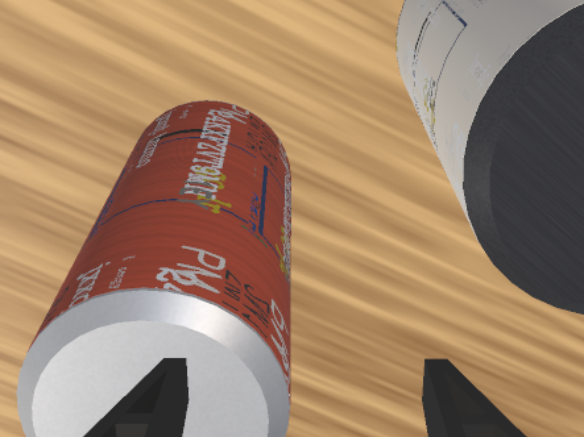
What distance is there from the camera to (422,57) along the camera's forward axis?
0.695 feet

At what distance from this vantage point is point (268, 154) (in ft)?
0.820

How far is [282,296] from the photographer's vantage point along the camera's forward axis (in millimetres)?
188

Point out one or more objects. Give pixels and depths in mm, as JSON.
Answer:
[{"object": "can", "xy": [179, 295], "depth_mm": 156}]

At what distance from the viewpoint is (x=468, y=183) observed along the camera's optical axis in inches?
6.26

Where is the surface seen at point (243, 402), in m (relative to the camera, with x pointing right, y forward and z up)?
(-0.009, 0.161, -0.035)

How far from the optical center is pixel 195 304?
156 millimetres

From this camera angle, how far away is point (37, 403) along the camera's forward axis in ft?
0.527

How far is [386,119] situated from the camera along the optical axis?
27.7 cm

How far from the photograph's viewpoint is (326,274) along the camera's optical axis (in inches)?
11.83

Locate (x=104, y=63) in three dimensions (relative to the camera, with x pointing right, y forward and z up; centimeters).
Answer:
(-5.9, 27.0, 4.9)
